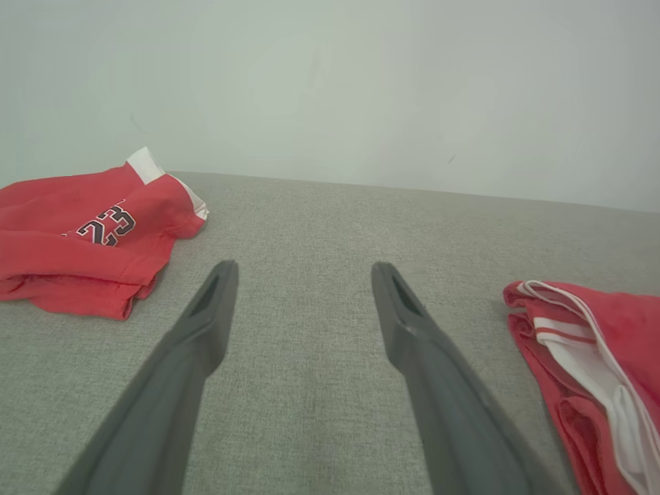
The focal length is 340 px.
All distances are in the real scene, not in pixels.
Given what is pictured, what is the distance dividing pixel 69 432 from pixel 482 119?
68.4 cm

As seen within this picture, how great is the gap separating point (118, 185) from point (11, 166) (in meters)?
0.554

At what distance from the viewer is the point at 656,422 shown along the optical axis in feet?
0.570

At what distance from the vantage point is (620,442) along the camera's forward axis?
17.2cm

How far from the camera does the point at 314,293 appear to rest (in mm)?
253

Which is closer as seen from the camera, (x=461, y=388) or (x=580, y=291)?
(x=461, y=388)

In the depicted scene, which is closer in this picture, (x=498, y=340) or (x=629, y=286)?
(x=498, y=340)

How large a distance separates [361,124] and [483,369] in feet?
1.598

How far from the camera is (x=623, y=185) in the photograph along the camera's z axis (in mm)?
677

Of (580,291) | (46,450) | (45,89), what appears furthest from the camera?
(45,89)

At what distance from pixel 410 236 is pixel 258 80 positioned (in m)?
0.403

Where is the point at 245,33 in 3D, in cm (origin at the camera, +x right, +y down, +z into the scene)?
(-13.4, -34.2, 52.2)

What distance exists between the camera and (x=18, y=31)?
1.620 feet

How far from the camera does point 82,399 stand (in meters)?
0.169

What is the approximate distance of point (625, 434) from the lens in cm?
17.3

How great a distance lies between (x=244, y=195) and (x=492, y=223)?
0.927ft

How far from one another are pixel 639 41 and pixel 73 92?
951 mm

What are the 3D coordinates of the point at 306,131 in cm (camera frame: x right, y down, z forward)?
(-4.3, -20.9, 60.3)

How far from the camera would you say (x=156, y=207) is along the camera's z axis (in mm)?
260

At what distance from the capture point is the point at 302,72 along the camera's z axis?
0.555 meters

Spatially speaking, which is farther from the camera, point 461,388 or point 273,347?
point 273,347

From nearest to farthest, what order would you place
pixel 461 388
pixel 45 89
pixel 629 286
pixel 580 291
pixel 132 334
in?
pixel 461 388
pixel 132 334
pixel 580 291
pixel 629 286
pixel 45 89

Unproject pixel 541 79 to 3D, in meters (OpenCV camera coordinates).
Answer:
(0.345, -0.276, 0.578)
